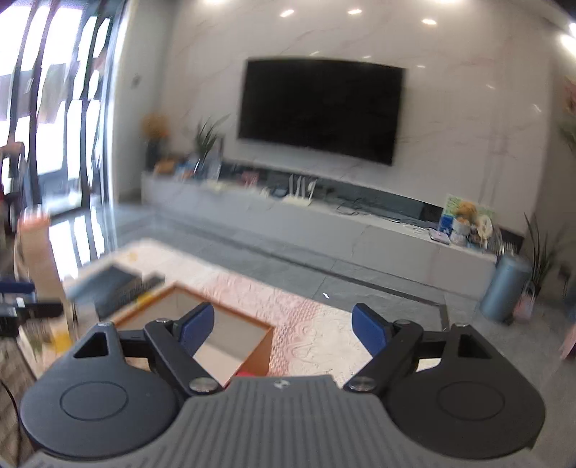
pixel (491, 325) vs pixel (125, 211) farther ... pixel (125, 211)
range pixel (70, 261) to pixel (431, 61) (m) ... 2.7
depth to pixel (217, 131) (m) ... 2.1
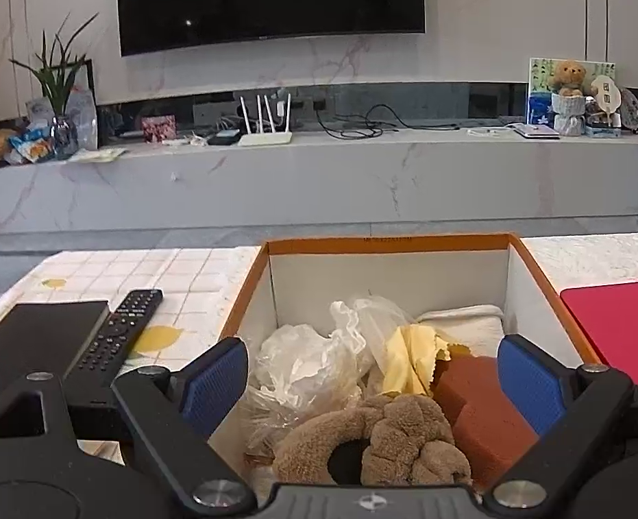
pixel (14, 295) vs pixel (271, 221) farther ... pixel (271, 221)
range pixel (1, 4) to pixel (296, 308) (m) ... 2.3
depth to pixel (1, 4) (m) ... 1.8
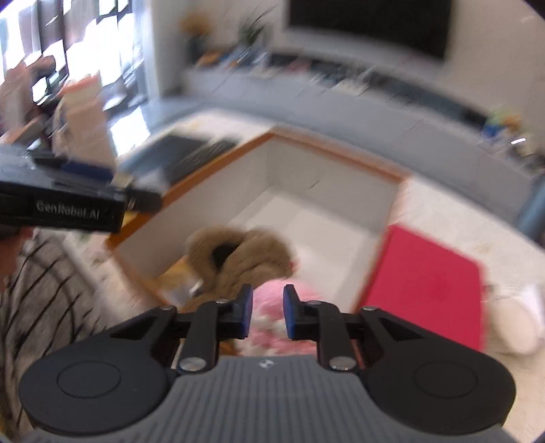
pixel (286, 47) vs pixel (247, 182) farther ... pixel (286, 47)
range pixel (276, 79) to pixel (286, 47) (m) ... 0.3
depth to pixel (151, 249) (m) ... 0.3
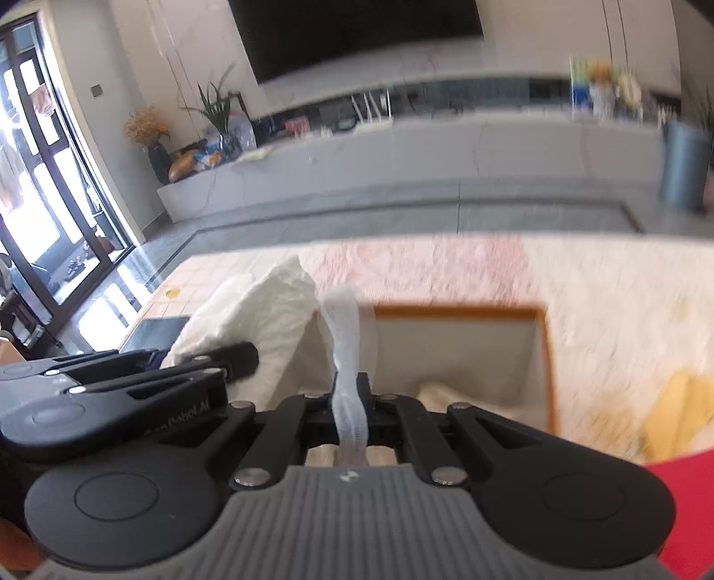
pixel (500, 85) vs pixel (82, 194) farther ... pixel (82, 194)
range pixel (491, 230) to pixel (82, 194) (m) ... 2.5
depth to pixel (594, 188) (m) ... 1.1
